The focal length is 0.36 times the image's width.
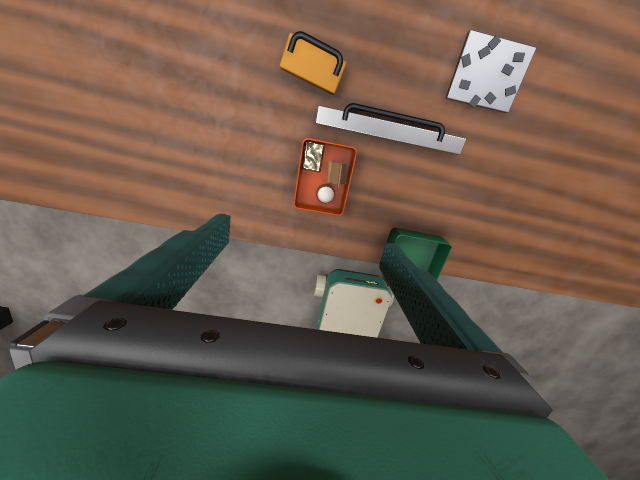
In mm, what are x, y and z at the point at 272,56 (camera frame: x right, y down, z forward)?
(-80, -308, 419)

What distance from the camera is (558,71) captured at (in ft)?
1.428

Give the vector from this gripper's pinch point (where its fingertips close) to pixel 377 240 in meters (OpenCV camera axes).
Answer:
(0.137, -0.001, 0.344)

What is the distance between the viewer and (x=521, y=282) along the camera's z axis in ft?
1.976

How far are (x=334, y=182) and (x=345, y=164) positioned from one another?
0.130ft

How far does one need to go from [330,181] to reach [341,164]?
4.4cm

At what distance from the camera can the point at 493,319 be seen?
1726 millimetres

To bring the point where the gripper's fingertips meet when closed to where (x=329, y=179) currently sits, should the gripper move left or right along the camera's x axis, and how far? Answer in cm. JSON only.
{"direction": "right", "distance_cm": 2.8}

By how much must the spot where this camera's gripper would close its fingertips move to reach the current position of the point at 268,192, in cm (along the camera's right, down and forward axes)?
(-9.5, -9.9, 29.8)

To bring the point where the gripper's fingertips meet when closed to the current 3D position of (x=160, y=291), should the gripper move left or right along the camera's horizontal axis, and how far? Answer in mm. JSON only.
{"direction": "left", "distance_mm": 58}

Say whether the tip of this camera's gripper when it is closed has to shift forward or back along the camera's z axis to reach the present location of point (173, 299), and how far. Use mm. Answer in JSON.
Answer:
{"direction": "back", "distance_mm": 87}

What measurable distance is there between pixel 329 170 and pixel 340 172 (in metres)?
0.044

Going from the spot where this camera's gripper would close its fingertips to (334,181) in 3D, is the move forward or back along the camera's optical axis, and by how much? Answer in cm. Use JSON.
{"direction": "forward", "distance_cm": 26.4}

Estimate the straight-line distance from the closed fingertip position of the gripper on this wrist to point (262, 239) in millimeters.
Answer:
357

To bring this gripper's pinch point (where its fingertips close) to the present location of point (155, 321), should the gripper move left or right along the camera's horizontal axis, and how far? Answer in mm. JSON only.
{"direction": "left", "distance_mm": 35}

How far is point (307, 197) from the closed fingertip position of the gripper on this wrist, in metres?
0.314

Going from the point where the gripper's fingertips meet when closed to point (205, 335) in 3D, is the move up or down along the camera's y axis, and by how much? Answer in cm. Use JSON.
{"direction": "down", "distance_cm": 2.3}

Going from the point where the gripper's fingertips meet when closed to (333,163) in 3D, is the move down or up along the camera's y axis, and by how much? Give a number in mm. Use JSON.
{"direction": "up", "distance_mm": 146}

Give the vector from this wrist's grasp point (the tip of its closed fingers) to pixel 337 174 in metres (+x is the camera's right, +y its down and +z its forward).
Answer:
(0.042, -0.123, 0.253)

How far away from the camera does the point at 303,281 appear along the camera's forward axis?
62.10 inches
